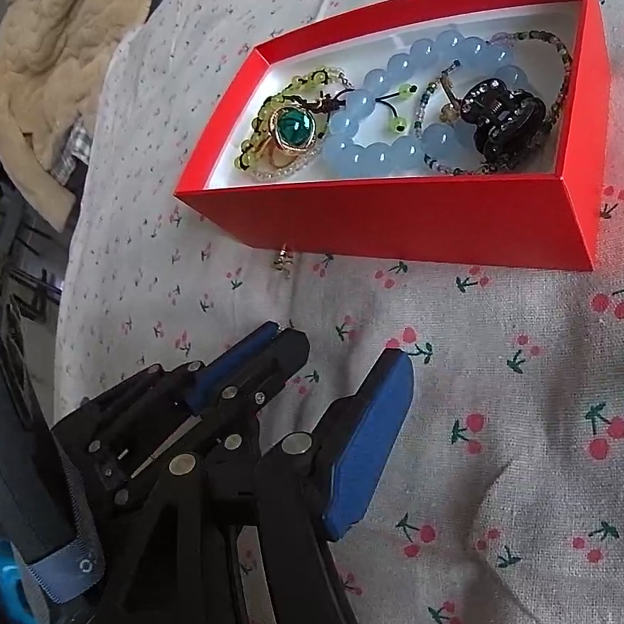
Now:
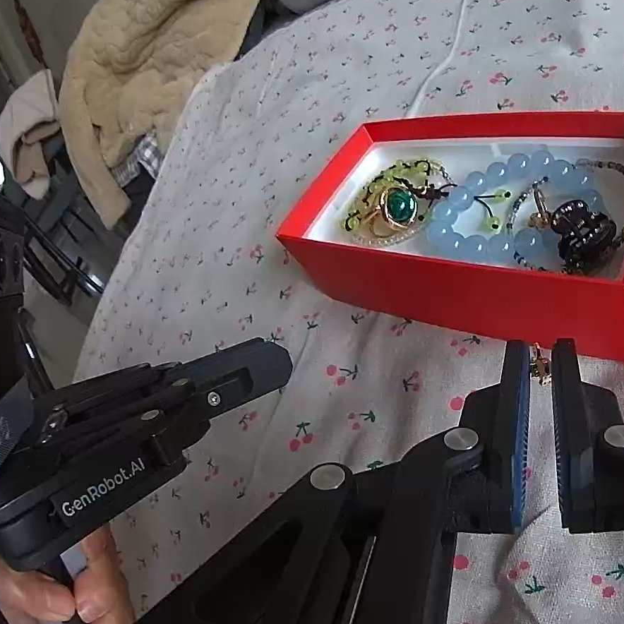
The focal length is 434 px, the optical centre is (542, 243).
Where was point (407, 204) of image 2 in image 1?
[301, 123]
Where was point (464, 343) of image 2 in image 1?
[390, 273]
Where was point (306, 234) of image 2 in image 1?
[207, 183]
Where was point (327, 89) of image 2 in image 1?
[232, 23]
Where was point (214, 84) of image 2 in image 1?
[128, 51]
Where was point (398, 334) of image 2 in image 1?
[321, 274]
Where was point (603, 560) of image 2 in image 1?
[583, 519]
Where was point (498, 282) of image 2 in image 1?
[410, 195]
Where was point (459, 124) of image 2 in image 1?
[354, 21]
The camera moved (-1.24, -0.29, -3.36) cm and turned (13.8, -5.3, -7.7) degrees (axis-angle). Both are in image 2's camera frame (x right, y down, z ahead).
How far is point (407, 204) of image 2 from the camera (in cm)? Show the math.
Same point in image 1: (301, 123)
Lens distortion: too large to triangulate
Depth by eye ~ 20.0 cm
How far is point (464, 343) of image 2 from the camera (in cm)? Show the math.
Same point in image 1: (390, 273)
Lens distortion: too large to triangulate
Depth by eye ~ 19.6 cm
